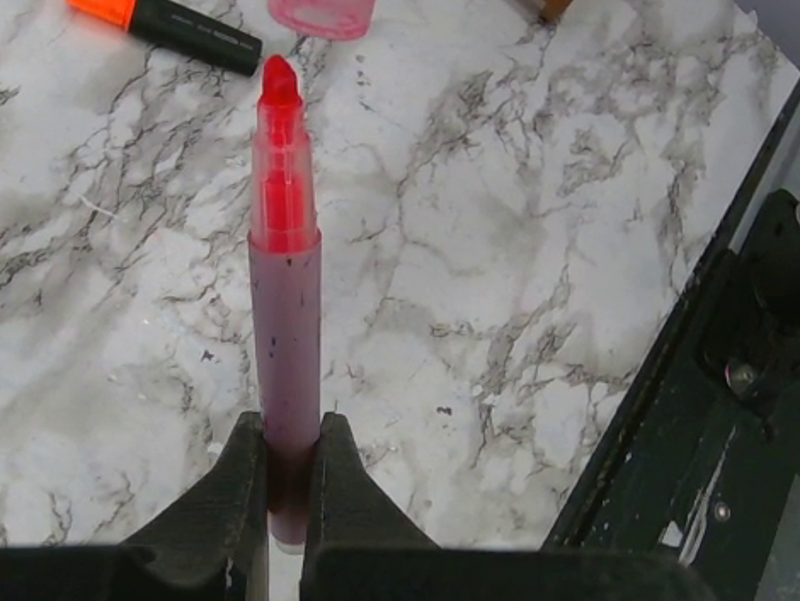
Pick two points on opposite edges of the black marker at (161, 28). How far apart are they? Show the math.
Physical span: about 2.6 cm
Edge pixels: (154, 45), (173, 2)
Apparent span = sqrt((173 - 154)^2 + (45 - 2)^2) = 47 px
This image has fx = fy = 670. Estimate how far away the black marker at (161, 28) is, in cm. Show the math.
Depth = focal length * physical span / apparent span = 670 * 2.6 / 47 = 37.1 cm
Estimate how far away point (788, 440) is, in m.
0.470
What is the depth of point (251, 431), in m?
0.129
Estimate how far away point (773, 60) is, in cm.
60.4
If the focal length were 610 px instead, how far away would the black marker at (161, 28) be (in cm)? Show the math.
Depth = focal length * physical span / apparent span = 610 * 2.6 / 47 = 33.7 cm
